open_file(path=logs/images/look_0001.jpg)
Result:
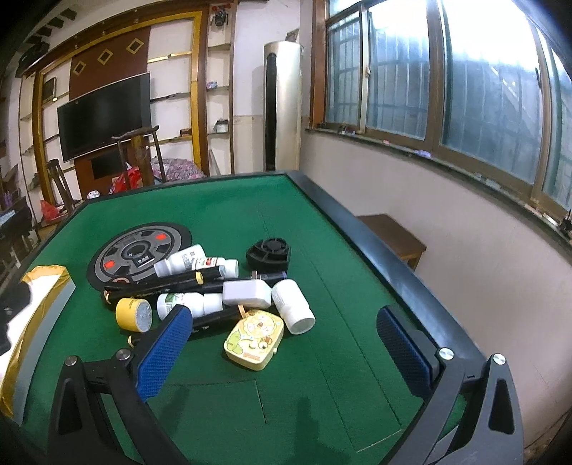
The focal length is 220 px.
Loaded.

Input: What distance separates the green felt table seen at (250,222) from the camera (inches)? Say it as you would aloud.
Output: eighteen inches
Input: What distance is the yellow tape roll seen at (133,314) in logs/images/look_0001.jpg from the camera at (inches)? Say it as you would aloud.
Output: seven inches
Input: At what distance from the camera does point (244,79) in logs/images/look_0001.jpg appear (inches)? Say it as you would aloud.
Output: seventy-one inches
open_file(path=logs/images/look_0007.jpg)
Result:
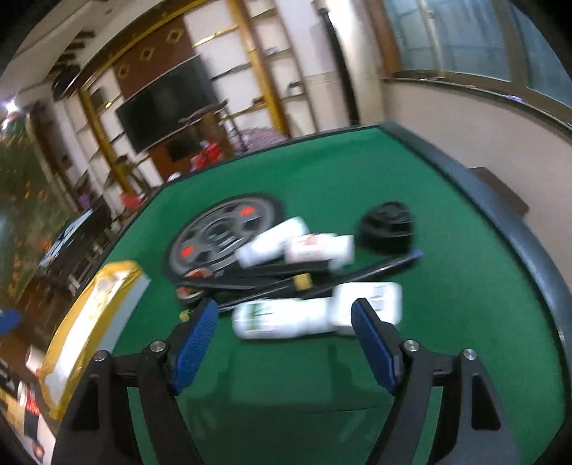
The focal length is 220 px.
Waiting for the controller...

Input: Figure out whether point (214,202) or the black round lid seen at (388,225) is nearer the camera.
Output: the black round lid seen at (388,225)
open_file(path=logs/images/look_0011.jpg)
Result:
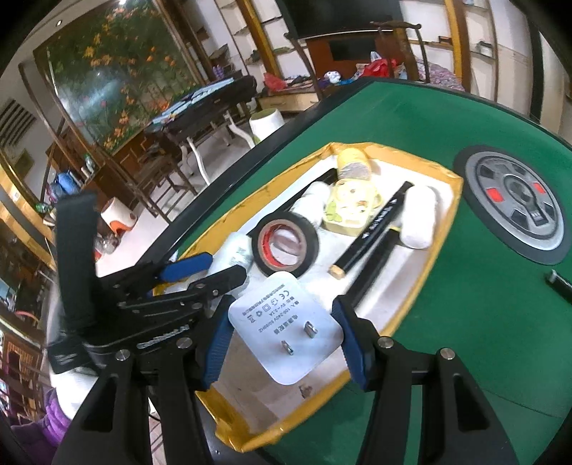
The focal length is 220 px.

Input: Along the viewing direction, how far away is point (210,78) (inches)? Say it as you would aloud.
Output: ninety-six inches
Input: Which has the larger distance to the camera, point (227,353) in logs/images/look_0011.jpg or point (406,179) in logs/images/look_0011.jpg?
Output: point (406,179) in logs/images/look_0011.jpg
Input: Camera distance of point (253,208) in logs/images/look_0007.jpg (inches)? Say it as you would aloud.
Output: fifteen inches
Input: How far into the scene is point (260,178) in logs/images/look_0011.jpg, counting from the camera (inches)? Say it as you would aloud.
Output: thirteen inches
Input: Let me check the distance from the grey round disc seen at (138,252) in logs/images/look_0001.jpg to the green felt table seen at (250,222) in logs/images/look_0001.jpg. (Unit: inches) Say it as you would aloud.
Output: nine inches
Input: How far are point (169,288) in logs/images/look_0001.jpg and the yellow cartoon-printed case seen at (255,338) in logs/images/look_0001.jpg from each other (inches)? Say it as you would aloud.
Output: five inches
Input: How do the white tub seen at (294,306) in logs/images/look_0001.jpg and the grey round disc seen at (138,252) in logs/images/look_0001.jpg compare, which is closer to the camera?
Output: the white tub
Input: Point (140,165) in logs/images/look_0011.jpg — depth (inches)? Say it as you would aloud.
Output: seventy-nine inches
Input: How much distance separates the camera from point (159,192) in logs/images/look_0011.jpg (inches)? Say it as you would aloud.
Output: eighty-two inches
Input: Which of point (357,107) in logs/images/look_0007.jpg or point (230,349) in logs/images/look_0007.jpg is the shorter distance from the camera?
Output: point (230,349) in logs/images/look_0007.jpg
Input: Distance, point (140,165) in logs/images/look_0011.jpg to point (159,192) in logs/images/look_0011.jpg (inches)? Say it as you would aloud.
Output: eighteen inches
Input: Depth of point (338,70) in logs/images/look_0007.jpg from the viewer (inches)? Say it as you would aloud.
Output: fifty-four inches
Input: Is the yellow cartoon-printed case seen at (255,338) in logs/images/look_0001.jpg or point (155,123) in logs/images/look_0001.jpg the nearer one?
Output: the yellow cartoon-printed case seen at (255,338) in logs/images/look_0001.jpg
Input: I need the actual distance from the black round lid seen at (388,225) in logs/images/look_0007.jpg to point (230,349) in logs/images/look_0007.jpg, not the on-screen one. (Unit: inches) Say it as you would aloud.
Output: eight inches
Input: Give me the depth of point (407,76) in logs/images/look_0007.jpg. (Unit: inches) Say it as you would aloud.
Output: forty-four inches
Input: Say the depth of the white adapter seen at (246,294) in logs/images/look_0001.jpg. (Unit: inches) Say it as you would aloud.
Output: nine inches
